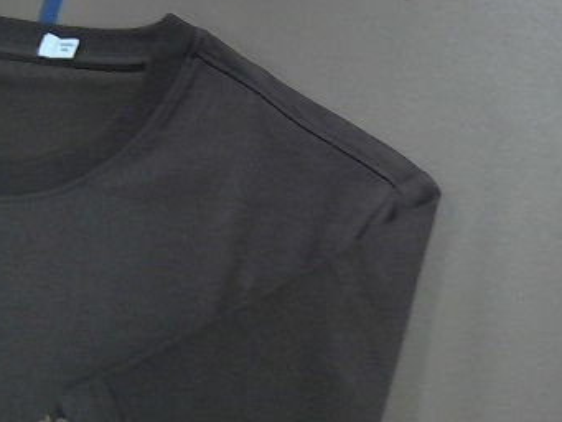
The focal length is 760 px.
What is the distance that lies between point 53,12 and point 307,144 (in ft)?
0.510

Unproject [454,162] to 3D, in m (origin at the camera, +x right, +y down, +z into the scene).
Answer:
(0.084, -0.024, 0.366)

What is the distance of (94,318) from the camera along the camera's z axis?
366 millimetres

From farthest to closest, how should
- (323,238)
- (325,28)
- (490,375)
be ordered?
(325,28) → (323,238) → (490,375)

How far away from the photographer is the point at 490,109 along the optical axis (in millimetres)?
370

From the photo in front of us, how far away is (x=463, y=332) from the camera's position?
34.6cm

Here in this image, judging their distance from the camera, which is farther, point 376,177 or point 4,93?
point 4,93

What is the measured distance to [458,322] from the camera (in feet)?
1.138

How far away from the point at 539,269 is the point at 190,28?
0.691ft

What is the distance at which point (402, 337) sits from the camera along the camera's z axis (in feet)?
1.139

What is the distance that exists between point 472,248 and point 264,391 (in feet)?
0.383

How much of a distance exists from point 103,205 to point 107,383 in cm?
8.5

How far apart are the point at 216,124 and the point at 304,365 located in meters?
0.126

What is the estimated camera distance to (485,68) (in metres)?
0.376

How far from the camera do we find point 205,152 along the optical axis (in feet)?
1.247

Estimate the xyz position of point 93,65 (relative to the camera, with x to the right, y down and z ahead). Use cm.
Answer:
(-9.6, -7.5, 39.8)

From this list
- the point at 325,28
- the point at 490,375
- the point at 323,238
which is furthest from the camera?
the point at 325,28

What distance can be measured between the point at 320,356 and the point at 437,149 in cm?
11.5

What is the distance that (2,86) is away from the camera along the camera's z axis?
40.0 cm

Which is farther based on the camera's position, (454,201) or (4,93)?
(4,93)

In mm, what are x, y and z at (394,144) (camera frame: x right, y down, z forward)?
(56, -33, 372)

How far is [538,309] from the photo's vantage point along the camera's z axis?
344 mm
